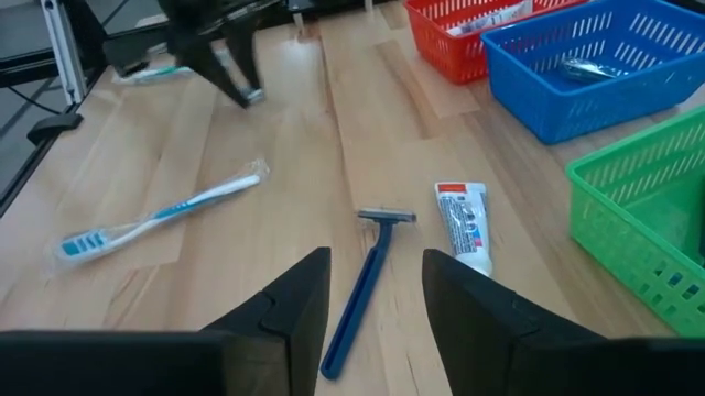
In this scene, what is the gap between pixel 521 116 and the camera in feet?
0.994

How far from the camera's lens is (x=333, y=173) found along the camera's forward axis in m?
0.307

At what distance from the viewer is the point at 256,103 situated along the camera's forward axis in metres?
0.403

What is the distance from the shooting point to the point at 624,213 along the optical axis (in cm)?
17.3

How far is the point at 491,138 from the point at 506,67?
58 mm

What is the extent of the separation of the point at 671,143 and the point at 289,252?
0.254 metres

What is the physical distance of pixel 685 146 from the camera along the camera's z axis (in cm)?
22.3

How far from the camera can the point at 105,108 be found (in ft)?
1.488

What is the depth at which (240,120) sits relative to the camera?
0.385 metres

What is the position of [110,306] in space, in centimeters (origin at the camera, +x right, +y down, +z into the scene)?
(-16.9, 7.4, 25.1)

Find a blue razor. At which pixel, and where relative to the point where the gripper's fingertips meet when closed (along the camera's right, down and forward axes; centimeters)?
[369,276], offset (0.2, 3.0, 12.3)

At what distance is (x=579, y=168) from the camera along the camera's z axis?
0.198 m

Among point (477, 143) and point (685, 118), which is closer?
point (685, 118)

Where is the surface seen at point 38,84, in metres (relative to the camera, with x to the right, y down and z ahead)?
(-0.490, -0.185, 0.558)

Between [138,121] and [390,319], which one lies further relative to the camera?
[138,121]

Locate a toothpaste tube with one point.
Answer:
(463,224)

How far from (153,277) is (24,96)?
0.502m

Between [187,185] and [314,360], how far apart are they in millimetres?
286

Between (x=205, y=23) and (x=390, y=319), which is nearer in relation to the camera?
(x=390, y=319)
